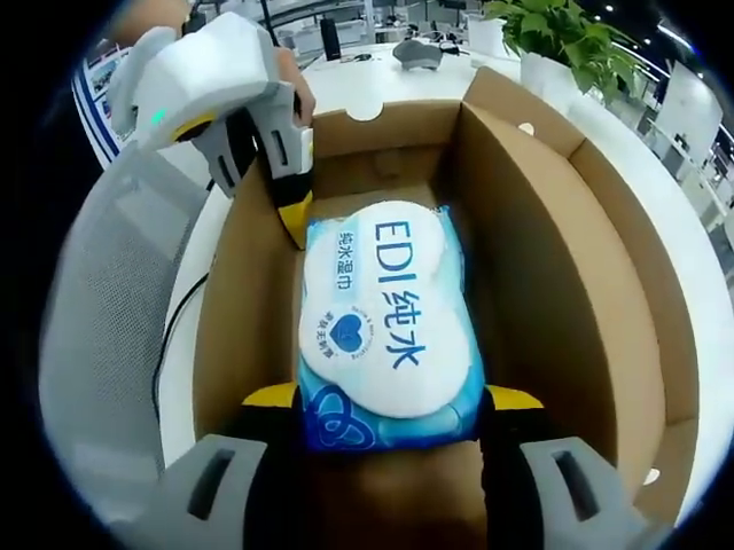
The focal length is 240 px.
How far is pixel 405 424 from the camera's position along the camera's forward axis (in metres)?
0.085

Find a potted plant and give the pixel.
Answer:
[551,34]

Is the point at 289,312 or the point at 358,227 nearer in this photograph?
the point at 358,227

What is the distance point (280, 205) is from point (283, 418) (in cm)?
13.5

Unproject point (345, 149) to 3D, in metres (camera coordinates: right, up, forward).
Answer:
(-0.032, 0.103, 0.170)

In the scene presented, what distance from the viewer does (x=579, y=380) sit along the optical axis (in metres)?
0.067

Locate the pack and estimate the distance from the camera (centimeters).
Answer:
[384,321], 9.8 centimeters

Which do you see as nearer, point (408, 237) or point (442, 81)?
point (408, 237)

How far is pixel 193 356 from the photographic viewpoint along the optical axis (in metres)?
0.156

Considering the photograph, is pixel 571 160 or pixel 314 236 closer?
pixel 314 236

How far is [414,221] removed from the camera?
122mm

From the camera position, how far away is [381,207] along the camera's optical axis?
0.127m

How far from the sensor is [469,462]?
0.112 m

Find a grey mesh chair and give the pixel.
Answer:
[103, 332]

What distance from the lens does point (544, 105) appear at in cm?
13.7

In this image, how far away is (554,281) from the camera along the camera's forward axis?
8.6 centimetres

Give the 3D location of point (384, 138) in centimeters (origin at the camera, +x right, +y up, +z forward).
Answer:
(-0.1, 11.0, 16.4)

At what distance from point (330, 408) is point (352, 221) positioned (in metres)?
0.092

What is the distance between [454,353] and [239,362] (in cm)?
9.7

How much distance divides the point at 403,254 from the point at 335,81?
59.5 centimetres
